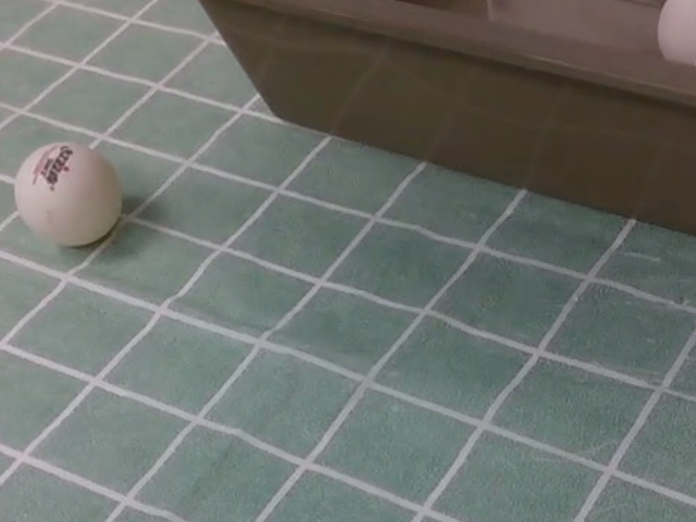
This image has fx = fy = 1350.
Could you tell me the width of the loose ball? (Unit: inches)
1.7
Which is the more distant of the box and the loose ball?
loose ball
